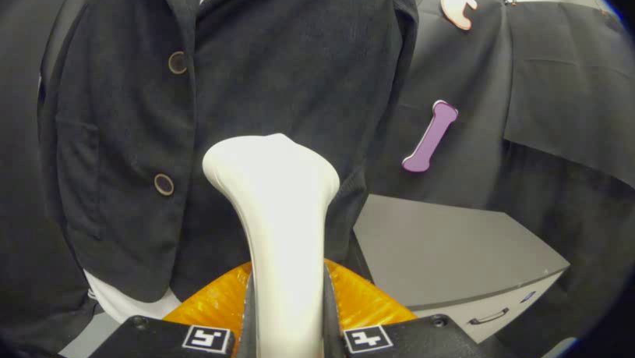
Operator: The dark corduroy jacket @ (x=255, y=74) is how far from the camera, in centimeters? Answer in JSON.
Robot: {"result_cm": 20.7}
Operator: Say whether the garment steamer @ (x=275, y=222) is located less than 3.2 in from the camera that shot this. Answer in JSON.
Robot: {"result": false}
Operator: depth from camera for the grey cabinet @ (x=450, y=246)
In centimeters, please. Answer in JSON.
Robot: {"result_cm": 38.6}
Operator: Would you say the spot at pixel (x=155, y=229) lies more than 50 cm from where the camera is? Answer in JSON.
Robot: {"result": false}
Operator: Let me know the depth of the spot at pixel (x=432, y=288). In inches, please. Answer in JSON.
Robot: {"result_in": 10.6}
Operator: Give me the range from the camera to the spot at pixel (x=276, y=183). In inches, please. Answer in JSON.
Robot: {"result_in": 5.3}
